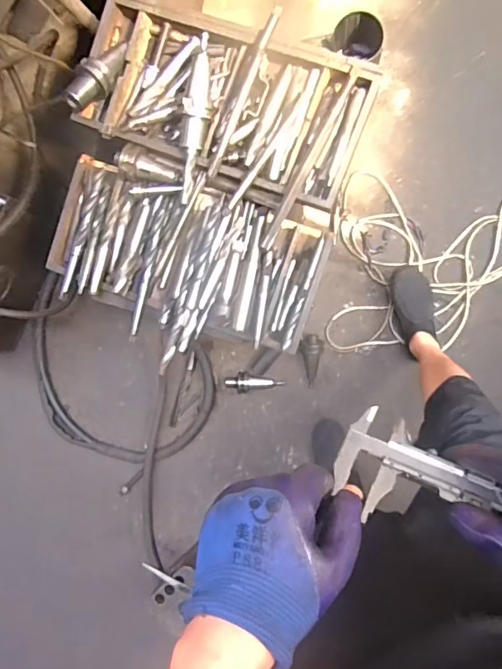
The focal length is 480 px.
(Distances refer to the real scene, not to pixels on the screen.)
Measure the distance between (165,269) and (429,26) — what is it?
88.8 cm

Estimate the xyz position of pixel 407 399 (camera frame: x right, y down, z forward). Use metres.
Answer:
(0.395, 0.165, 1.199)

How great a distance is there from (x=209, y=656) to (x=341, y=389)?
979mm

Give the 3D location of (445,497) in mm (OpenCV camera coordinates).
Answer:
(148, 124, 361)

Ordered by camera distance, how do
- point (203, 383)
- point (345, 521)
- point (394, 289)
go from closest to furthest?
1. point (345, 521)
2. point (394, 289)
3. point (203, 383)

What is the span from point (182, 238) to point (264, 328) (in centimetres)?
20.8

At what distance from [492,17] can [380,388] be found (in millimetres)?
906

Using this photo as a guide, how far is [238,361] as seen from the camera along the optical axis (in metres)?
1.269

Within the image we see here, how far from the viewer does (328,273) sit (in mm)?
1194

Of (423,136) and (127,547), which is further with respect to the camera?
(127,547)

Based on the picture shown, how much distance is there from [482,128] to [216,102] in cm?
70.2

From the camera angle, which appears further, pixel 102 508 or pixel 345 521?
pixel 102 508

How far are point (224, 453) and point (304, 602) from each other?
3.275 ft

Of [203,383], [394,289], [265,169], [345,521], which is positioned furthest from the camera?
[203,383]

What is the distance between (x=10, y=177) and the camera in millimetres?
1299

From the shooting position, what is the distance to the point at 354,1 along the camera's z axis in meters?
1.145

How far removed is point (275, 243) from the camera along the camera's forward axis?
0.795 meters

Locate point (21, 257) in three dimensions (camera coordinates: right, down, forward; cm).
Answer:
(-56.1, -18.8, 115.9)

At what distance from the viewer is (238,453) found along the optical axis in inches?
49.94

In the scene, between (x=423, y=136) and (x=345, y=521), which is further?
(x=423, y=136)

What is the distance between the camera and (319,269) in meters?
0.778

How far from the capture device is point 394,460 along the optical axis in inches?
15.06

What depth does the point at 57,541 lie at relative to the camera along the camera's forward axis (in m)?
1.511
